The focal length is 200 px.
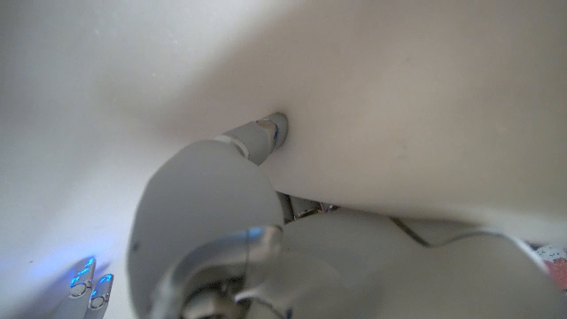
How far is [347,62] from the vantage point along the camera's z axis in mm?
108

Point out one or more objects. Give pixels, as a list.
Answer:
- foam (415, 97)
